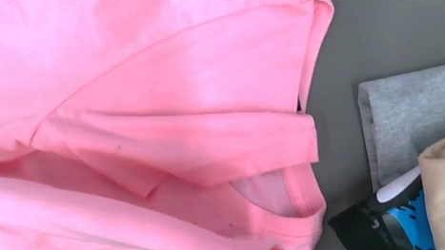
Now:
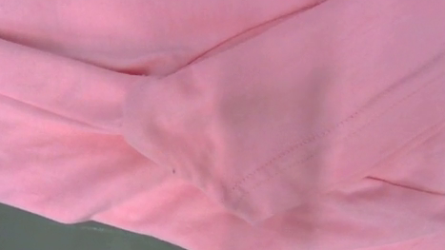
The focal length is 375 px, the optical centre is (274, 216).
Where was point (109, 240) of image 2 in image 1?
out of view
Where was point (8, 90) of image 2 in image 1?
out of view
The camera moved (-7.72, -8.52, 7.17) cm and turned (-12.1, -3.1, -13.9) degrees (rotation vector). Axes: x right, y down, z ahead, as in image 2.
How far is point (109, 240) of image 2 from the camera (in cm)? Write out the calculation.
Same point in image 1: out of view, so can't triangulate
Depth ≈ 21.6 cm
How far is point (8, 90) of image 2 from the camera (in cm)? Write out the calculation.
Same point in image 1: out of view, so can't triangulate
Depth ≈ 18.1 cm
